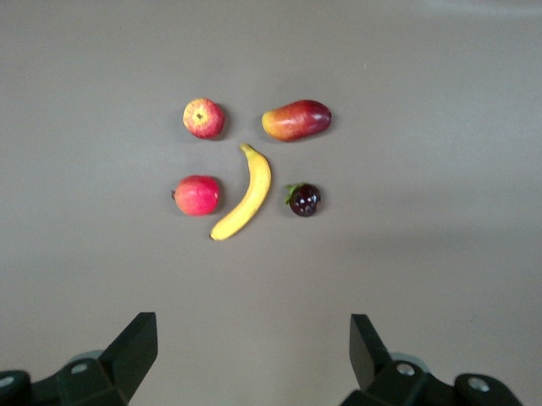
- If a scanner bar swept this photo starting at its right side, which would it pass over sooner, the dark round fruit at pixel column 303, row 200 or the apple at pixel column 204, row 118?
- The dark round fruit
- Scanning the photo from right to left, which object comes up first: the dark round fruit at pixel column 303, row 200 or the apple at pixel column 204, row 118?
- The dark round fruit
